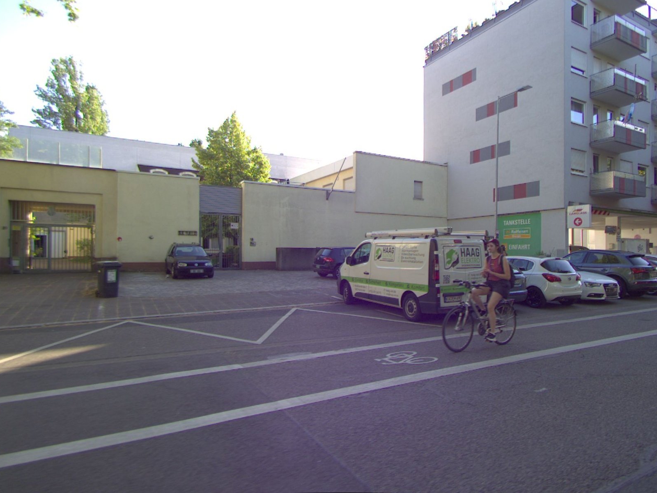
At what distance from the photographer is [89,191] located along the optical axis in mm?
20228

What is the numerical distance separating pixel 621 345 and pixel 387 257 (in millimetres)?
5216

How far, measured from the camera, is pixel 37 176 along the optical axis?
63.1ft

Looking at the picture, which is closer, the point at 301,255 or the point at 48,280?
the point at 48,280

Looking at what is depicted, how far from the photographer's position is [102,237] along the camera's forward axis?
67.1ft

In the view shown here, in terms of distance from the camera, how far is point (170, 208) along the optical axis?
2187 cm

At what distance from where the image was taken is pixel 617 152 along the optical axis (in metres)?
25.4

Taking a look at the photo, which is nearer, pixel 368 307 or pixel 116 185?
pixel 368 307

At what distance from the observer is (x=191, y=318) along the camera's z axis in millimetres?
9776

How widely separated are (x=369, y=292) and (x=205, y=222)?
25.8 metres

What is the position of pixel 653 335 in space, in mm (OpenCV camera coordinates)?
(5850, 1540, 7039)

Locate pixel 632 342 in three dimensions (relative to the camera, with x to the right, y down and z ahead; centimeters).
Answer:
(511, 154, 657)

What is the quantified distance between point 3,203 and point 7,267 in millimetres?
2761

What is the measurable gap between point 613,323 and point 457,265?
345 centimetres

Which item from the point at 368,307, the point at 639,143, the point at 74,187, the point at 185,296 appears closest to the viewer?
the point at 368,307

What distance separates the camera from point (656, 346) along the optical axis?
6213mm

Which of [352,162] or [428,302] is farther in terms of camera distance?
[352,162]

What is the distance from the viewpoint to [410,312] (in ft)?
31.3

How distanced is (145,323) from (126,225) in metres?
13.4

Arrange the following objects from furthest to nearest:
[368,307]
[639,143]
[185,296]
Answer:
[639,143]
[185,296]
[368,307]

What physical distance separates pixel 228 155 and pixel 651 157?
32.1m

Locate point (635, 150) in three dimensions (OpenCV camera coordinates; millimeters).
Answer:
(20684, -6247, 26447)

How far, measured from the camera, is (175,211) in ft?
72.3
